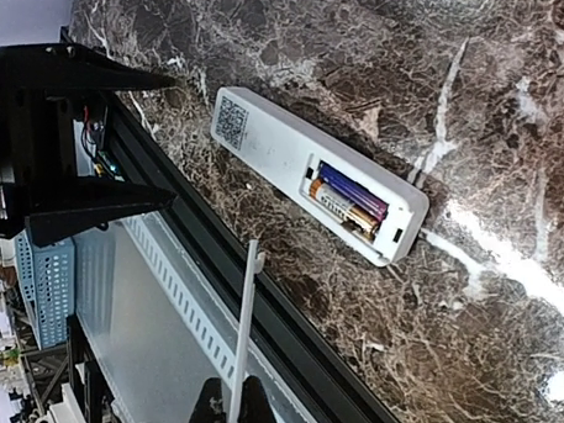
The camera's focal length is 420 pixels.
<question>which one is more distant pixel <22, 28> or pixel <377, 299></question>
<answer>pixel <22, 28></answer>
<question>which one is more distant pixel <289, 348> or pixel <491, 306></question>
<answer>pixel <289, 348></answer>
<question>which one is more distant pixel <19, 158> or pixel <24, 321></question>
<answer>pixel <24, 321></answer>
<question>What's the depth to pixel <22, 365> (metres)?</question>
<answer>2.576 m</answer>
